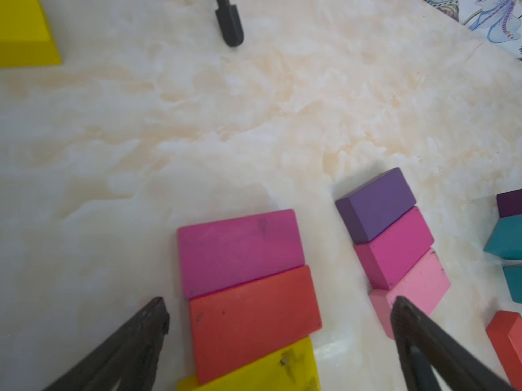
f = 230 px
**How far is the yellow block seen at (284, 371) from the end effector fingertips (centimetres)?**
3.2 cm

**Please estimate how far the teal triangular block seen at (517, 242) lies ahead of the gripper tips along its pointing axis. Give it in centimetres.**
9.5 cm

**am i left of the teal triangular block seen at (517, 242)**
yes

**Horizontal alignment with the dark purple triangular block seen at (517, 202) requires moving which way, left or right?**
right

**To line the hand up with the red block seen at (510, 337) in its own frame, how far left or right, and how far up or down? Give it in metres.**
right 0.174 m, down 0.090 m

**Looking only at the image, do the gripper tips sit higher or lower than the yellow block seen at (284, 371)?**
higher

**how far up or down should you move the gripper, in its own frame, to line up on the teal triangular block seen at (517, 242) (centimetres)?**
down 4.9 cm

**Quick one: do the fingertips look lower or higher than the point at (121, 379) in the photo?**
higher

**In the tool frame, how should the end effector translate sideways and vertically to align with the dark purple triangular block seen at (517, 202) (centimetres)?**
right 24.4 cm, down 3.8 cm

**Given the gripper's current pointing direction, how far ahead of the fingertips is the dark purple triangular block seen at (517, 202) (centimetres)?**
13.9 cm

